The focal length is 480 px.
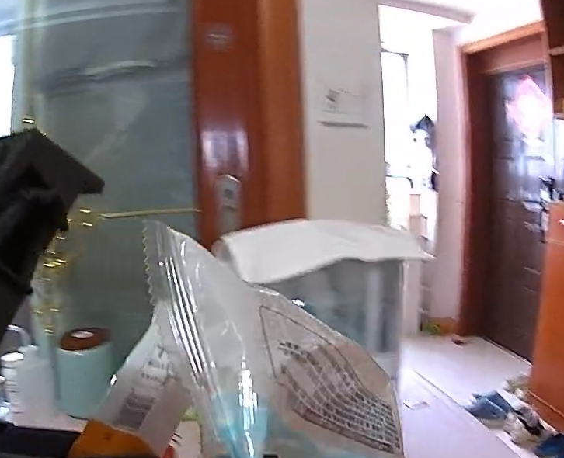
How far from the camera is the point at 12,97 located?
2.635ft

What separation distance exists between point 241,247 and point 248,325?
0.525 metres

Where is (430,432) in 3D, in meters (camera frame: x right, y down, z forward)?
(0.235, 0.300, 0.655)

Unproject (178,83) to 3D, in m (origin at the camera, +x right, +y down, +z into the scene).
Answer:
(-0.180, -0.271, 0.825)

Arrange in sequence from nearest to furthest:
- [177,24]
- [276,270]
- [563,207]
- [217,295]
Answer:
[217,295], [276,270], [177,24], [563,207]

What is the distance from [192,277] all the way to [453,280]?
349.1 centimetres

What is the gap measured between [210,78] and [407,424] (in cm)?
66.1

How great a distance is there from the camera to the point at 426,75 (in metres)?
3.352

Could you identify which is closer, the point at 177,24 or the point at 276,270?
the point at 276,270

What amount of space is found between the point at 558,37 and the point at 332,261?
6.898ft

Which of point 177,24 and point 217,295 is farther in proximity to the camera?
point 177,24

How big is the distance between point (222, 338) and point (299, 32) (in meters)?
0.791

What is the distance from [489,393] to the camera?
7.654 ft

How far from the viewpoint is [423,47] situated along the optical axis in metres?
3.330

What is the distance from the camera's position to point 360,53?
0.834m

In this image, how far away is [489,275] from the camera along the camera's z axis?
3273 mm

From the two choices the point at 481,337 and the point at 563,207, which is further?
the point at 481,337

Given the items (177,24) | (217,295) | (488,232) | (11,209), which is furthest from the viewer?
(488,232)

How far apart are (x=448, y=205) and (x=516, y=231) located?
55.8 cm

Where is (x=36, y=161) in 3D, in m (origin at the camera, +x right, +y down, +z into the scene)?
(-0.053, -0.017, 0.095)

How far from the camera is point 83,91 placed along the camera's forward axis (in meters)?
0.792

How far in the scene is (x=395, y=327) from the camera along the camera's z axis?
2.306 ft

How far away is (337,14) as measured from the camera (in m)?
0.819
